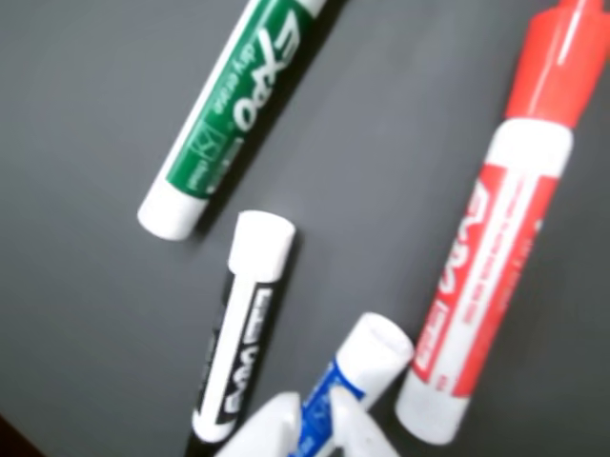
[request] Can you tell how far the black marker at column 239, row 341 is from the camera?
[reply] 116 mm
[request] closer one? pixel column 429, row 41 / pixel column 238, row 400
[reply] pixel column 429, row 41
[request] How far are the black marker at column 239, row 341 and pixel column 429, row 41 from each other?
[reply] 110 mm
